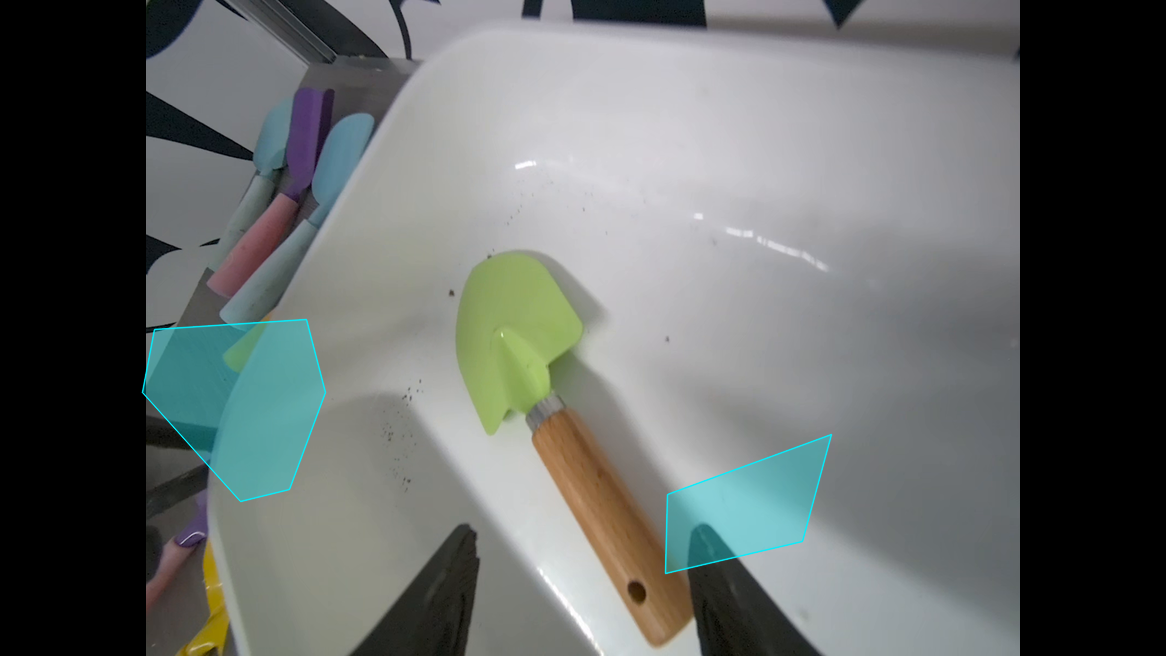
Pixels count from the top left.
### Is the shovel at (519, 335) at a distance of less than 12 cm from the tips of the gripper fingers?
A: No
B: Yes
B

